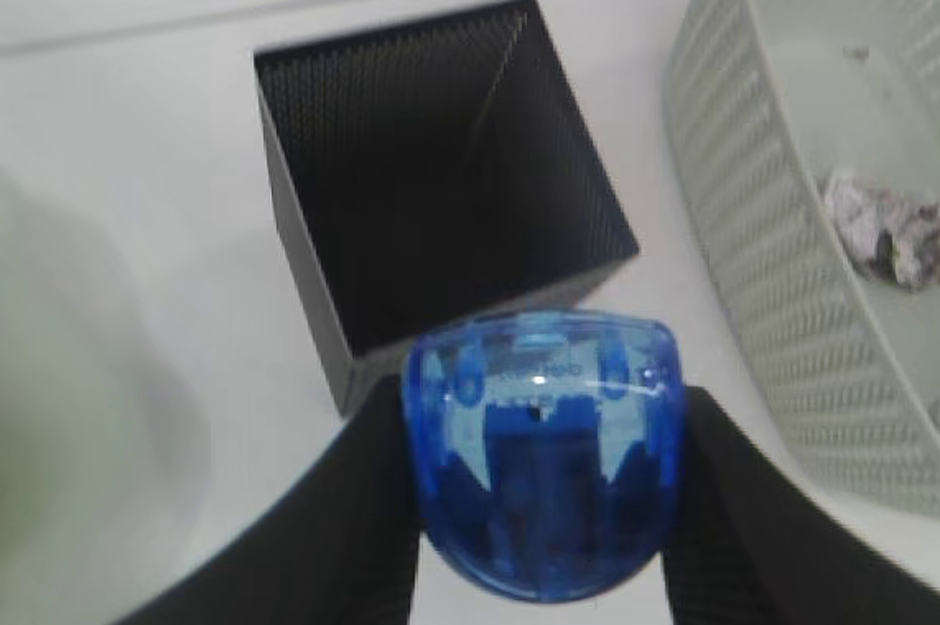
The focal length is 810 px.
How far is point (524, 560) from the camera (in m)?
0.11
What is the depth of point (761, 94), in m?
0.24
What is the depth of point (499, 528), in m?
0.11
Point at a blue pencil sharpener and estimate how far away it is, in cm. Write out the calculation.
Pixel: (547, 415)
Opposite edges: (532, 312), (568, 599)
Size in pixels = sqrt((568 - 532)^2 + (599 - 312)^2) = 289 px
Physical size ≈ 4.0 cm
Depth = focal length * physical size / size in pixels = 810 * 4.0 / 289 = 11.2 cm
